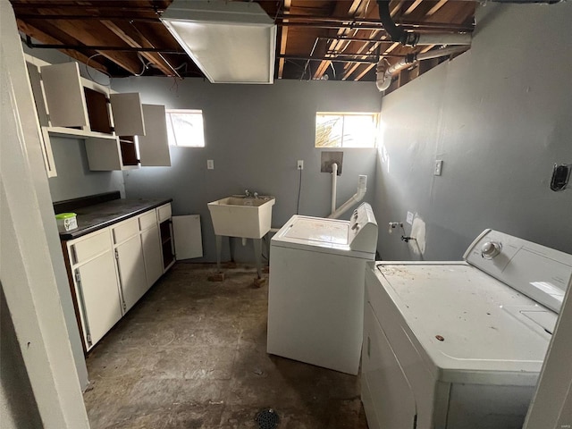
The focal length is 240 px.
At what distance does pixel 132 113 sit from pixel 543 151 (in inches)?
116

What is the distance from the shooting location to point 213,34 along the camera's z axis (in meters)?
1.39

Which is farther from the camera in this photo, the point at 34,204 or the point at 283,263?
the point at 283,263

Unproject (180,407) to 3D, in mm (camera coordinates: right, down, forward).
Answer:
(-597, 1090, 1352)

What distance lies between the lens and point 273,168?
2922 mm

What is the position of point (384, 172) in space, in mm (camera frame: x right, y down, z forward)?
(1098, -462, 2668)

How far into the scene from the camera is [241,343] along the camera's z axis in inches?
71.9

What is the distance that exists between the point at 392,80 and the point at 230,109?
181cm

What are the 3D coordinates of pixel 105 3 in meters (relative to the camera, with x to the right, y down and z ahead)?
(-1.12, -1.31, 1.48)

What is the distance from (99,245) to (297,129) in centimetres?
221

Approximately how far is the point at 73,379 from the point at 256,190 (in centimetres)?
260

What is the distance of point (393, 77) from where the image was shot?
2.54 m

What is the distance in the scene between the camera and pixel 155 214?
99.4 inches

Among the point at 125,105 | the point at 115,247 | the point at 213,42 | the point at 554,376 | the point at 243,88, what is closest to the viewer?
the point at 554,376

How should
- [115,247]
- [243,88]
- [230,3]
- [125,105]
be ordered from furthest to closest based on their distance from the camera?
[243,88] → [125,105] → [115,247] → [230,3]

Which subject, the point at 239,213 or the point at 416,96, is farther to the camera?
the point at 239,213

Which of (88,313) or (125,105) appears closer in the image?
(88,313)

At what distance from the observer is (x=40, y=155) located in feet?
3.67

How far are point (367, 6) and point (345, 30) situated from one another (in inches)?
11.9

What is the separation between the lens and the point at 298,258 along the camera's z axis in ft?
4.93

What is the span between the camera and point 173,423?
1273 millimetres

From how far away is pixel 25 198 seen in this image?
1.19ft

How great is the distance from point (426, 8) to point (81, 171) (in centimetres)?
309
